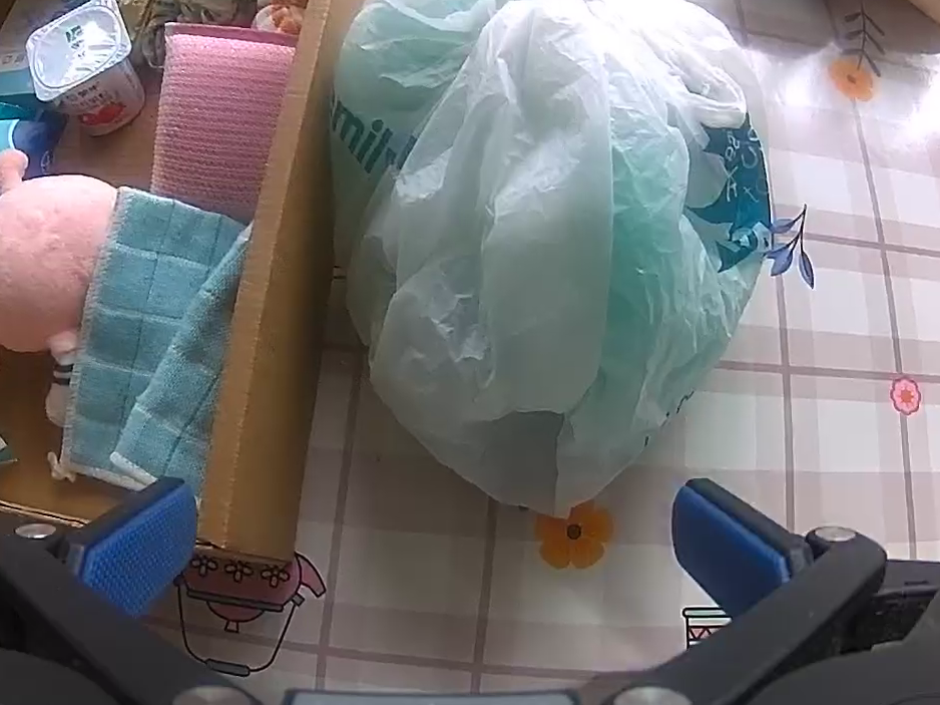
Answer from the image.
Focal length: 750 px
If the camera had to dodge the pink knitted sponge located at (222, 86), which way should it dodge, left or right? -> right
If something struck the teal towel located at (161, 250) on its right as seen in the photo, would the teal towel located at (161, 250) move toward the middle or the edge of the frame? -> the edge
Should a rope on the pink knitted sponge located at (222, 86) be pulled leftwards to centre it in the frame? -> no
